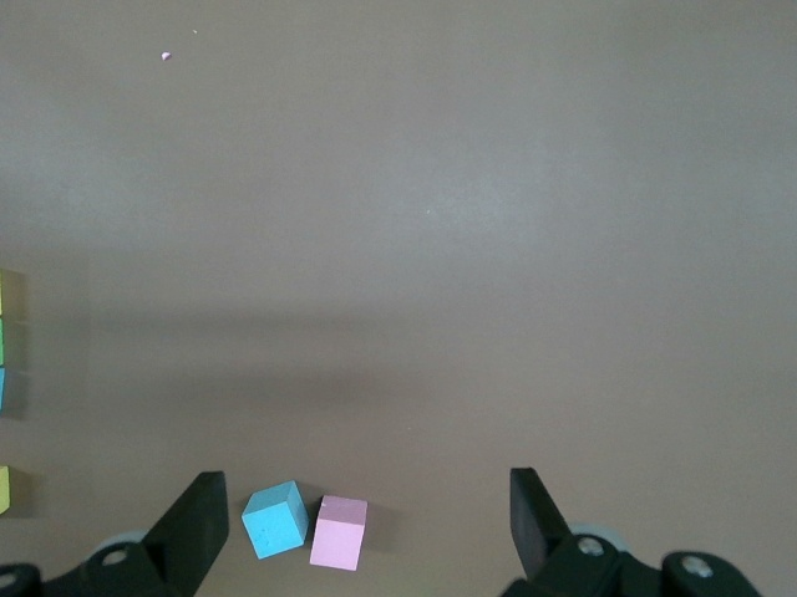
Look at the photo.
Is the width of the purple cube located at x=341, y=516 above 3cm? Yes
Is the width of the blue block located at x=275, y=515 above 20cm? No
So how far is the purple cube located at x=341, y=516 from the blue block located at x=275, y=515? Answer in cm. ~8.1cm
